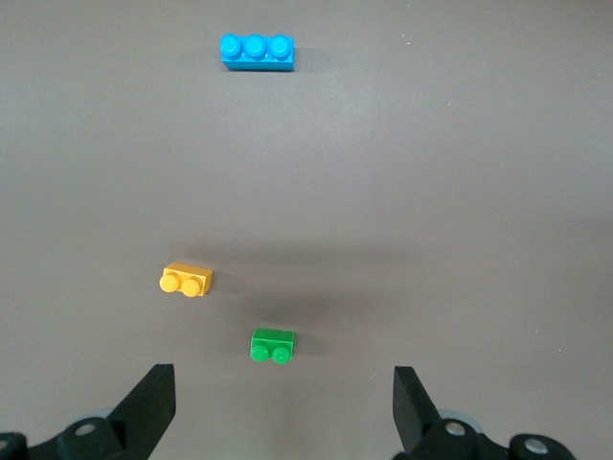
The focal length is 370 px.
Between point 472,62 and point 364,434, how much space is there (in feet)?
1.995

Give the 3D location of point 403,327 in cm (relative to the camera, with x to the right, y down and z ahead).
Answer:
(15.0, 14.8, 59.1)

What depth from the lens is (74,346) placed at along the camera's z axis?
59.9cm

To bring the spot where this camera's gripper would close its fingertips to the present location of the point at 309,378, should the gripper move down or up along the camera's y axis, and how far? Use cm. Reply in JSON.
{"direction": "down", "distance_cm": 17.4}

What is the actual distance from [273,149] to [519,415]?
0.596m

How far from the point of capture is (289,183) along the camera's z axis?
55.0cm

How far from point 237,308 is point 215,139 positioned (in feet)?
0.852

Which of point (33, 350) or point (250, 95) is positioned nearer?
point (250, 95)

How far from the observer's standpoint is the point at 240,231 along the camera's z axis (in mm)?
564

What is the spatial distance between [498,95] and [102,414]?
801 mm

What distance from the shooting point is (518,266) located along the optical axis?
572 mm

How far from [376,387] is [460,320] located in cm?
17.5

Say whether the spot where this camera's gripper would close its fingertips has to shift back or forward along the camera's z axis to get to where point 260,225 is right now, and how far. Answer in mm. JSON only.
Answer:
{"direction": "forward", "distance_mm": 398}

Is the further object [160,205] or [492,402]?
[492,402]

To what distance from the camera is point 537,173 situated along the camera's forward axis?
54.6 cm

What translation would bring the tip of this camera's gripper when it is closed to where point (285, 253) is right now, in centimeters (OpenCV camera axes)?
(-2.6, -3.3, 40.5)

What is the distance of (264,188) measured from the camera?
1.809ft

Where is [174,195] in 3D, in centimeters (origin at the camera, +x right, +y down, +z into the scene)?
(-20.1, -5.7, 55.4)

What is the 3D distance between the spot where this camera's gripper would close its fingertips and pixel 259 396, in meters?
0.502

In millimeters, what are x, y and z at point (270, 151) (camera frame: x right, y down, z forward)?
(-57, -120, 542)

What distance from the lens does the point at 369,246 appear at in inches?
22.33

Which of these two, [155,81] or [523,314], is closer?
[155,81]

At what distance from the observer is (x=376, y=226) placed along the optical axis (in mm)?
562

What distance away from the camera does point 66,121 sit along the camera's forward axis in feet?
1.751

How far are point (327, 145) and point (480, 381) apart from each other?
0.458 metres
